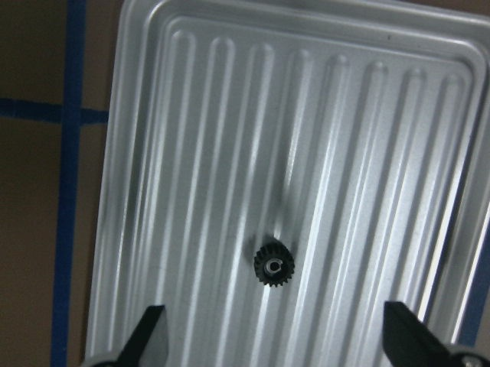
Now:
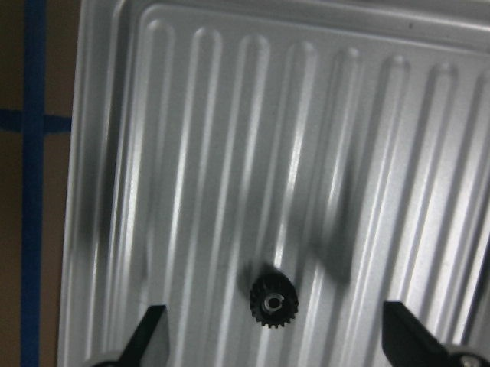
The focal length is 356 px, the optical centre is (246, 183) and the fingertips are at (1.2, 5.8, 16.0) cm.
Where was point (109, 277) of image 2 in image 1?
[134, 248]
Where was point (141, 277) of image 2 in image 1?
[161, 246]
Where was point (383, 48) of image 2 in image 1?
[367, 56]
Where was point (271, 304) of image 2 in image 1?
[272, 267]
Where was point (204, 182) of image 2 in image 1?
[217, 166]
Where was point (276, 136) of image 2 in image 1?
[277, 127]
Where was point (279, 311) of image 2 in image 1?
[279, 273]
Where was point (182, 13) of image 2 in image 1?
[202, 24]
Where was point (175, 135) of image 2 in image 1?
[194, 126]
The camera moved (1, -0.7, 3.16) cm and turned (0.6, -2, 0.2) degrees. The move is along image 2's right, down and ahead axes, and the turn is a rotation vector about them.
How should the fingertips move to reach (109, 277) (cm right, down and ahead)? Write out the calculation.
In image 1: (134, 248)
Lens distortion: small
With the camera's turn undone = (134, 248) rotated by (-0.6, 2, -0.2) degrees = (148, 252)
Disparity in x = 148 - 109 = 39 px
Pixels from centre = 148 - 246 = -98 px
Depth = (focal length × move right - pixels from centre × move ahead) / disparity = (356 × 1 - (-98) × 3.16) / 39 = (356 - (-309.68)) / 39 = 665.68 / 39 = 17.1 cm
Right of the camera = (x - centre x) × depth / focal length = (109 - 246) × 17.1 / 356 = -6.6 cm
Down from the camera = (y - centre y) × depth / focal length = (277 - 183) × 17.1 / 356 = 4.5 cm
From the fingertips = (right, down, depth) - fingertips = (-6.6, 4.5, 17.1) - (1.2, 5.8, 16.0) = (-7.8, -1.3, 1.1) cm
Is that point where the fingertips would close? no
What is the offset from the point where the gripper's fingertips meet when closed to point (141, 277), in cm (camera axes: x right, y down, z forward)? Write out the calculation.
In image 1: (161, 246)
Lens distortion: small
With the camera's turn undone = (161, 246) rotated by (-0.6, 2, -0.2) degrees = (174, 250)
Disparity in x = 174 - 141 = 33 px
Pixels from centre = 174 - 246 = -72 px
Depth = (focal length × move right - pixels from centre × move ahead) / disparity = (356 × 1 - (-72) × 3.16) / 33 = (356 - (-227.52)) / 33 = 583.52 / 33 = 17.7 cm
Right of the camera = (x - centre x) × depth / focal length = (141 - 246) × 17.7 / 356 = -5.2 cm
Down from the camera = (y - centre y) × depth / focal length = (277 - 183) × 17.7 / 356 = 4.7 cm
From the fingertips = (right, down, depth) - fingertips = (-5.2, 4.7, 17.7) - (1.2, 5.8, 16.0) = (-6.4, -1.1, 1.7) cm
Is that point where the fingertips would close? no
